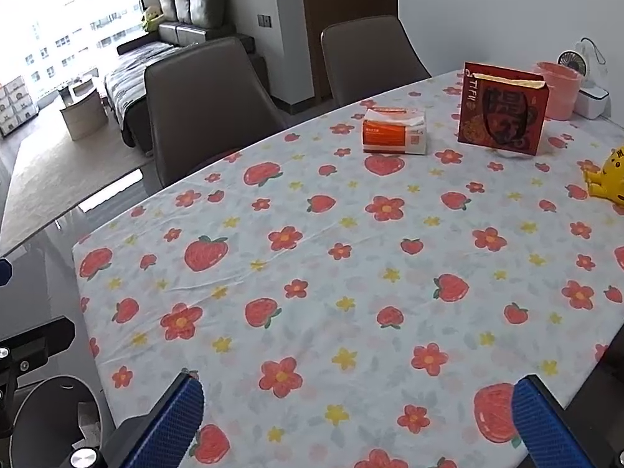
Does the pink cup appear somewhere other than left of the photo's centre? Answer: yes
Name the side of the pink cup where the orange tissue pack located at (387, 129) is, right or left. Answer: left
